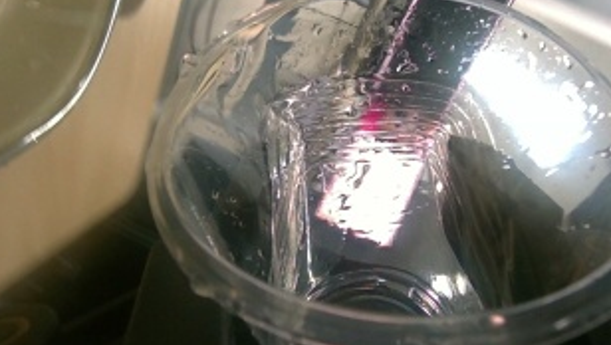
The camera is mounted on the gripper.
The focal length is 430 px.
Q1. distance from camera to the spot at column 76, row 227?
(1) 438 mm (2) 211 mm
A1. 1

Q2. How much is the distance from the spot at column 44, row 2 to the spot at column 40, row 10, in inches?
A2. 0.1 in.

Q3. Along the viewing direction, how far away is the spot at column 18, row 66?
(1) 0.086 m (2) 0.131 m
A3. 2

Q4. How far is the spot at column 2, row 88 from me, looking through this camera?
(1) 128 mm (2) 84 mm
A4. 1

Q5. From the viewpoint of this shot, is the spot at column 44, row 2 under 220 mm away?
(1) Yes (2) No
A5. 1

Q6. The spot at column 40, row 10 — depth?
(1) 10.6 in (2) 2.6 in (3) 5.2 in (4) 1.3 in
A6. 3

